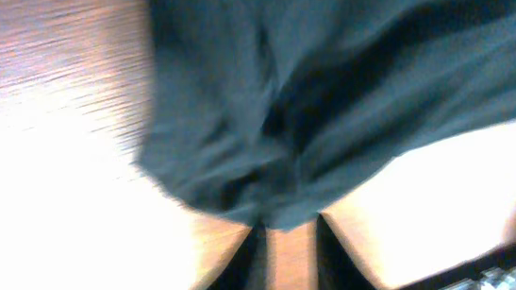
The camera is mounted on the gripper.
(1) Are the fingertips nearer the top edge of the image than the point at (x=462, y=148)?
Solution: No.
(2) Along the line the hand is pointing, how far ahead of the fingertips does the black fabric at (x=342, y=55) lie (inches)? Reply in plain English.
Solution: In the gripper's forward direction, the gap from the tips to the black fabric at (x=342, y=55) measures 3.0 in.
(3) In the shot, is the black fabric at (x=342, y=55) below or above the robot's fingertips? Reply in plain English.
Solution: In the shot, the black fabric at (x=342, y=55) is above the robot's fingertips.
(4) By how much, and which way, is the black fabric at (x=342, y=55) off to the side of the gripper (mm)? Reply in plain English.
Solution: To line the gripper up with the black fabric at (x=342, y=55), it needs to move 24 mm right.
